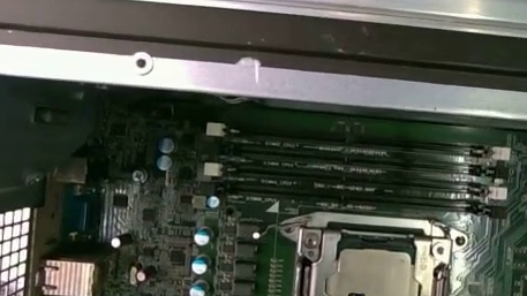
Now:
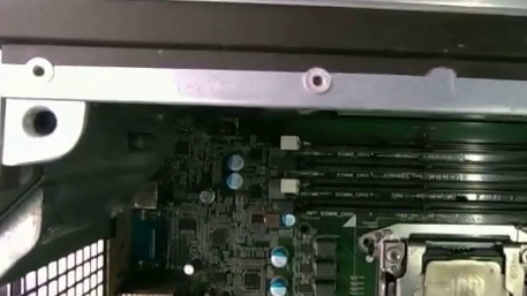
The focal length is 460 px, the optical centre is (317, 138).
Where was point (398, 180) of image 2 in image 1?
[320, 171]
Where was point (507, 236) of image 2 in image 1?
[421, 230]
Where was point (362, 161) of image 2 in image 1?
[287, 151]
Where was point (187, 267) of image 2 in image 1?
[114, 240]
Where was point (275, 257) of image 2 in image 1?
[198, 236]
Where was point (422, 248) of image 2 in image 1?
[338, 236]
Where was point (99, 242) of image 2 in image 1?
[25, 209]
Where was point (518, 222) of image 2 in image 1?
[431, 217]
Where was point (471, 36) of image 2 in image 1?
moved
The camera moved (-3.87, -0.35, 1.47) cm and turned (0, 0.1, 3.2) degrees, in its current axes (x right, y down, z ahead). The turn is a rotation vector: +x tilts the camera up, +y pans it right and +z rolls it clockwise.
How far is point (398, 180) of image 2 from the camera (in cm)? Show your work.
In image 1: (320, 171)
Lens distortion: small
Corrected for the turn = (320, 171) rotated by (0, -0.1, -3.2) degrees = (321, 171)
Parallax in x = 321 - 398 = -77 px
Pixels from centre = 321 - 317 = 4 px
Depth = (focal length * move right - pixels from centre * move ahead) / parallax = (460 * (-3.87) - 4 * 1.47) / (-77) = (-1780.2 - 5.88) / (-77) = -1786.08 / (-77) = 23.2 cm
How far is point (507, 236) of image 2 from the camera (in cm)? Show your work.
In image 1: (421, 230)
Lens distortion: small
Corrected for the turn = (421, 230) rotated by (0, -0.1, -3.2) degrees = (425, 224)
Parallax in x = 425 - 507 = -82 px
Pixels from centre = 425 - 317 = 108 px
Depth = (focal length * move right - pixels from centre * move ahead) / parallax = (460 * (-3.87) - 108 * 1.47) / (-82) = (-1780.2 - 158.76) / (-82) = -1938.96 / (-82) = 23.6 cm
